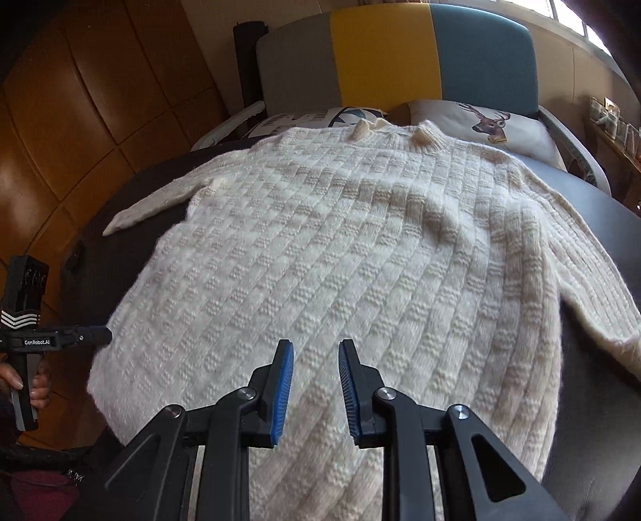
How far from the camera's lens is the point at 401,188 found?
23.0cm

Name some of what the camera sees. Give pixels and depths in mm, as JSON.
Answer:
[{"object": "cream knitted sweater", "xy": [341, 249], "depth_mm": 200}, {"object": "deer-print pillow", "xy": [488, 124], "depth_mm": 453}, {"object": "patterned pillow", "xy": [320, 116], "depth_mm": 688}]

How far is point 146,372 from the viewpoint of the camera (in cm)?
16.8

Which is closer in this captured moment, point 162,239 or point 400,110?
point 162,239

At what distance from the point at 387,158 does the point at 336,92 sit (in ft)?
2.426

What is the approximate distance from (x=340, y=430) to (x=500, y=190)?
0.917ft

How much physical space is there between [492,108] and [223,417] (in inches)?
38.57

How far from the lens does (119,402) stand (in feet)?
0.504

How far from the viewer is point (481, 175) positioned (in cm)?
22.6

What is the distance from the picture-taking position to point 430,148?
271mm

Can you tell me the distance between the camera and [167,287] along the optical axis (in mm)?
220

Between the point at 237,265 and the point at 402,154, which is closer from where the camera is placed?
the point at 237,265

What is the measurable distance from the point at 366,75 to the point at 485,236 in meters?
0.842

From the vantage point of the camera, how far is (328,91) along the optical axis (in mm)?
755

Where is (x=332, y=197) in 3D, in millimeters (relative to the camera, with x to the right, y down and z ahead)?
(18, -85, 248)

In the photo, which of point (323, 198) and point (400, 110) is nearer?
point (323, 198)

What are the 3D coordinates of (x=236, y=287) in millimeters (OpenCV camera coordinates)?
(-66, 7, 201)

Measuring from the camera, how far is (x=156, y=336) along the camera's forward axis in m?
0.187
